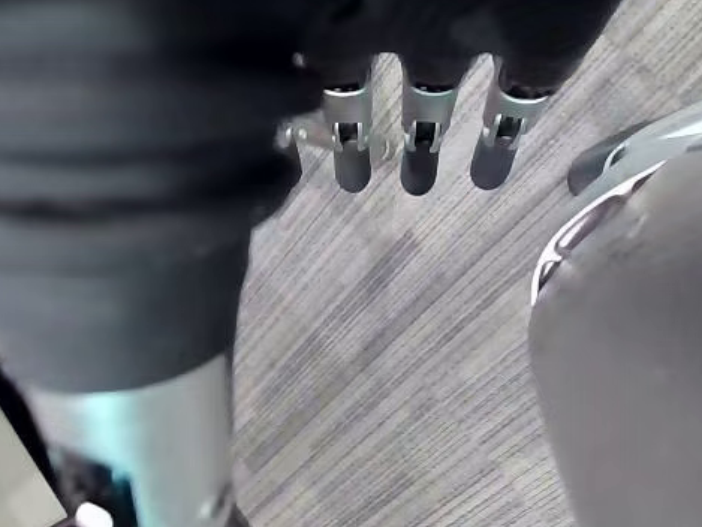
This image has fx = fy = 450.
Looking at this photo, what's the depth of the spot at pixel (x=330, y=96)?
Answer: 11.6 centimeters
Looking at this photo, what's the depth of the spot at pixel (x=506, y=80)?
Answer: 10.1 centimeters
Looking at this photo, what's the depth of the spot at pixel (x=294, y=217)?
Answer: 72.1 centimeters
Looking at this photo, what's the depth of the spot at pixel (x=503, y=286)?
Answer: 59.1 centimeters
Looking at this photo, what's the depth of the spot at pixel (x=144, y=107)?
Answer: 4.8 centimeters
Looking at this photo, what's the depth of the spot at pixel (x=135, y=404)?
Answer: 6.8 centimeters
